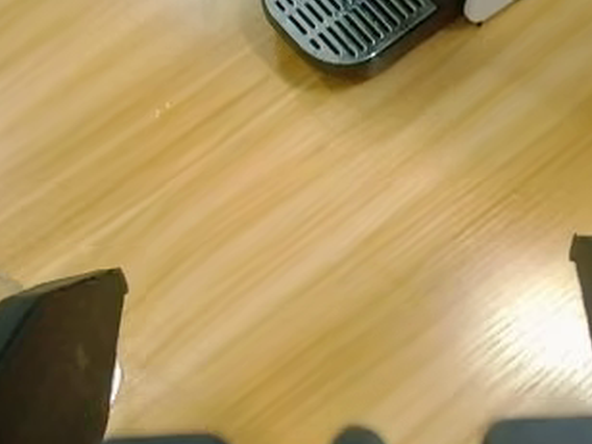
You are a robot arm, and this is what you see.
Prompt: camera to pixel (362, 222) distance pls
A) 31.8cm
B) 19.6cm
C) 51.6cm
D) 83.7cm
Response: A

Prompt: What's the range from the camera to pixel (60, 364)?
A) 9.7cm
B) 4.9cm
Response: A

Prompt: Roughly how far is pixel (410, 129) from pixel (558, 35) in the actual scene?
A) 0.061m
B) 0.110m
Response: B

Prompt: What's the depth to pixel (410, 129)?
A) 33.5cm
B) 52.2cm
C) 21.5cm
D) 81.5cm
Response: A

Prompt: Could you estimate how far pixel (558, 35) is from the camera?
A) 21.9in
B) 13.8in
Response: B

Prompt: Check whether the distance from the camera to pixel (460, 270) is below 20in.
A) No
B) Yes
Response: B

